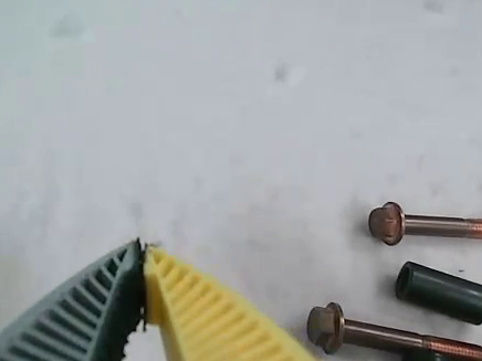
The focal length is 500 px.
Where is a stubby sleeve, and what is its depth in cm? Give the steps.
Location: (443, 292)
Edges: (437, 312), (450, 274)
Size in the image = √((450 − 437)² + (312 − 274)²) = 40 px
True size ≈ 1.8 cm
Depth = focal length × true size / size in the image = 500 × 1.8 / 40 = 22.5 cm
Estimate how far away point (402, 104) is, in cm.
30.0
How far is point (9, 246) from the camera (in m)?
0.234
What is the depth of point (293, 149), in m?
0.279
